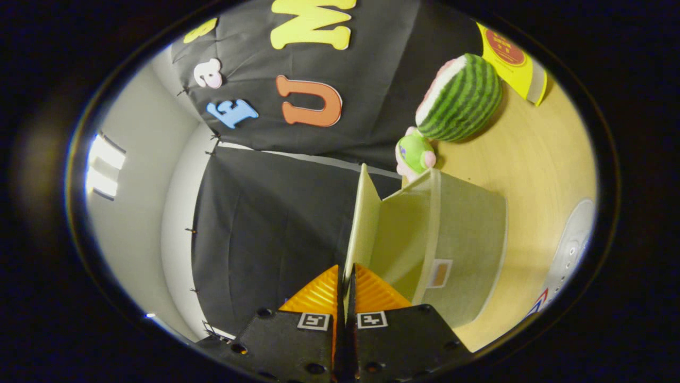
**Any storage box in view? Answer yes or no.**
yes

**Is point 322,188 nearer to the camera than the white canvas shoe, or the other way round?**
I can't see the white canvas shoe here.

